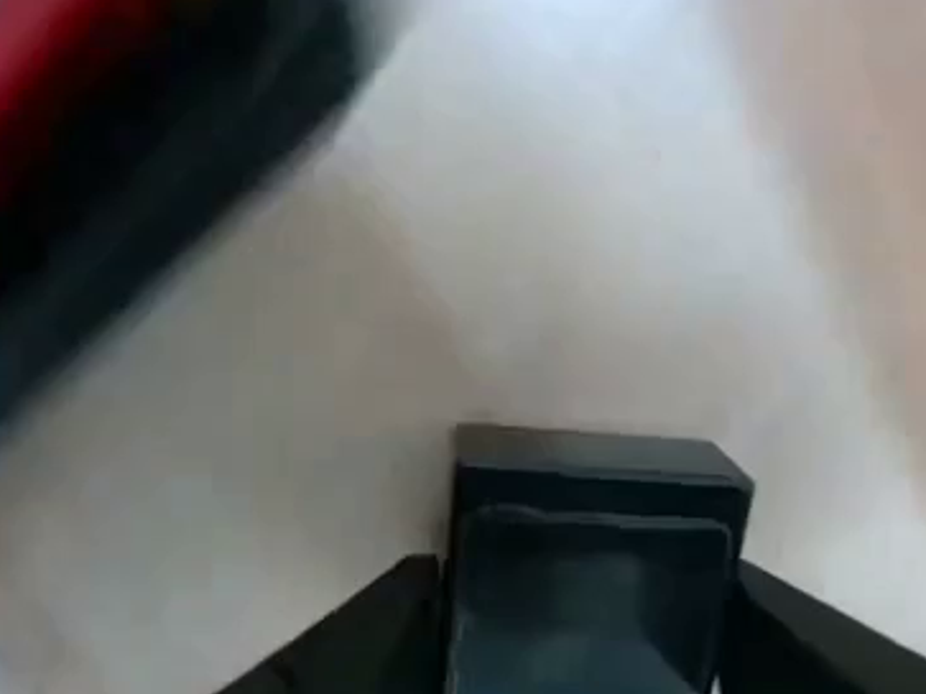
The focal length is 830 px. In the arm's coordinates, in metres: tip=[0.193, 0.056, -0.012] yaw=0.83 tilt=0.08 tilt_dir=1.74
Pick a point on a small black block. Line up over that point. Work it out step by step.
Small black block: at (580, 674)
Spot straight below the gripper: (577, 589)
Gap right in the picture ~ -0.002 m
Gap up in the picture ~ -0.003 m
Picture right, in the arm's axes = (cos(yaw), sin(yaw)) = (cos(0.83), sin(0.83)) = (0.675, 0.738)
Picture up, in the arm's axes = (-sin(yaw), cos(yaw)) = (-0.738, 0.675)
Move = gap right * picture right + gap up * picture up = -0.002 * (0.675, 0.738) + (-0.003) * (-0.738, 0.675) = (0.001, -0.004) m
Goal = tip + move = (0.193, 0.056) + (0.001, -0.004) = (0.194, 0.052) m
Distance to move = sqrt(0.001**2 + (-0.004)**2) = 0.004 m
Lined up before moving (within 0.02 m)? 0.004 < 0.02, so yes
